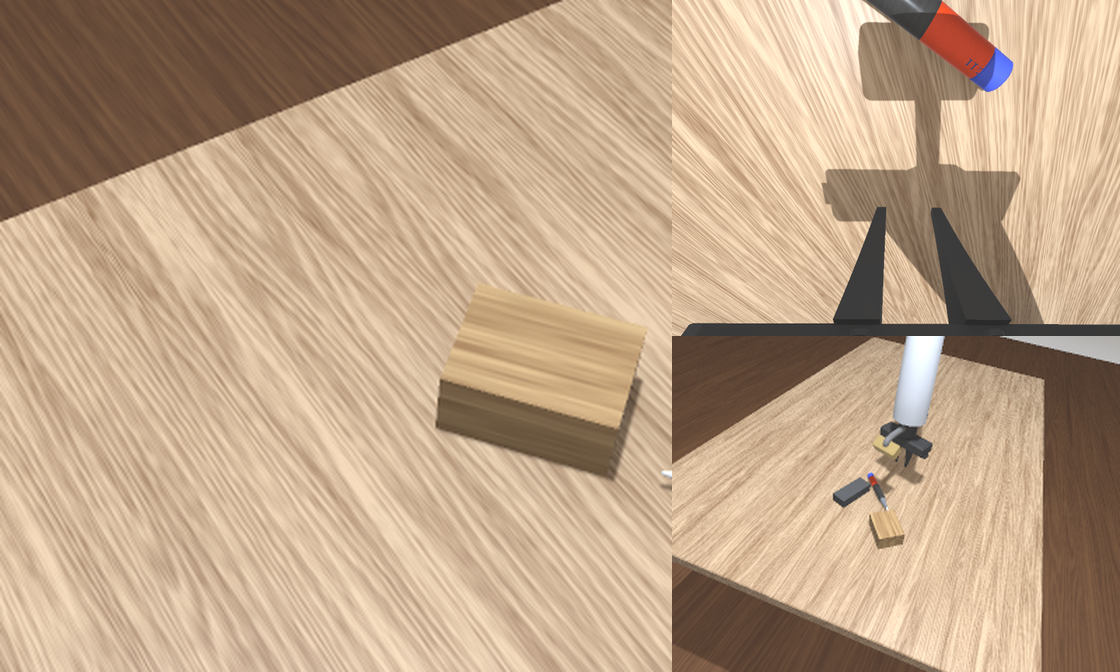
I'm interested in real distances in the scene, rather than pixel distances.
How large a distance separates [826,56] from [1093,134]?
16.7cm

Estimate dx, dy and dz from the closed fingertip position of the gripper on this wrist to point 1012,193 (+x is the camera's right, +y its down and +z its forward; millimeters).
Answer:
(81, -4, 40)

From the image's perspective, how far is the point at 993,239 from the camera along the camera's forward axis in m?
0.178

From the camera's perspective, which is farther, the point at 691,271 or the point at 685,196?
the point at 691,271

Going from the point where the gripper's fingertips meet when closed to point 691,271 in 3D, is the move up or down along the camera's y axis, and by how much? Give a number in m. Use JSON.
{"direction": "down", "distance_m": 0.077}

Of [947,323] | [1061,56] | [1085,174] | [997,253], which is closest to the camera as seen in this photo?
[1061,56]

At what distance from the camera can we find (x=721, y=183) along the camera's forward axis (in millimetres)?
141

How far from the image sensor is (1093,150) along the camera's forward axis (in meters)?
0.134

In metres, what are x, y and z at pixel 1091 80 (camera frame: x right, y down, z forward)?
(0.108, -0.049, 0.111)

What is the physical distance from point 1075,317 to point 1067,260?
0.137 meters

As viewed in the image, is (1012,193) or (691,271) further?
(691,271)

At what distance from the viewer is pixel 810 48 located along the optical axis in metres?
0.100

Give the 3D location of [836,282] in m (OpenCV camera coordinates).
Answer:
(-0.061, 0.119, 0.208)

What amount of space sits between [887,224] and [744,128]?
4.65 inches

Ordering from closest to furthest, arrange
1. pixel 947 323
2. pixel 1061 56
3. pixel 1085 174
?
pixel 1061 56, pixel 1085 174, pixel 947 323

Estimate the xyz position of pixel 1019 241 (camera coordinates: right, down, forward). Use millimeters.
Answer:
(110, 66, 180)

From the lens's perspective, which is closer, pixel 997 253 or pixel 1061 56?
pixel 1061 56

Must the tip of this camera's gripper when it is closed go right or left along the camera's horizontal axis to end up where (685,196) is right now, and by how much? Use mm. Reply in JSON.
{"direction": "left", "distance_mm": 160}

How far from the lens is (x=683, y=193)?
14.5 cm

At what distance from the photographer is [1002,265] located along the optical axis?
199mm

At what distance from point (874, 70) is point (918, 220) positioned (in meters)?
0.115

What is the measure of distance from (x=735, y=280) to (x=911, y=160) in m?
0.219

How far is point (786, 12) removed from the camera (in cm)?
9.2

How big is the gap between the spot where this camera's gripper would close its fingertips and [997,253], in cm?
13.0

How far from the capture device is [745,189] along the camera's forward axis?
144mm

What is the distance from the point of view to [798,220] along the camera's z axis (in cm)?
16.1

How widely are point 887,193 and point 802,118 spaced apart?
76 millimetres
